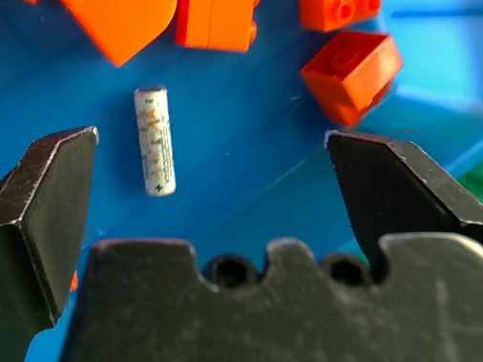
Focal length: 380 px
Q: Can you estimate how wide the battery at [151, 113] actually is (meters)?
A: 0.013 meters
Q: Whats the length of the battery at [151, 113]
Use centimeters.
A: 4.7 centimeters
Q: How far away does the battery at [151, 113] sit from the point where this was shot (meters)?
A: 0.151 meters
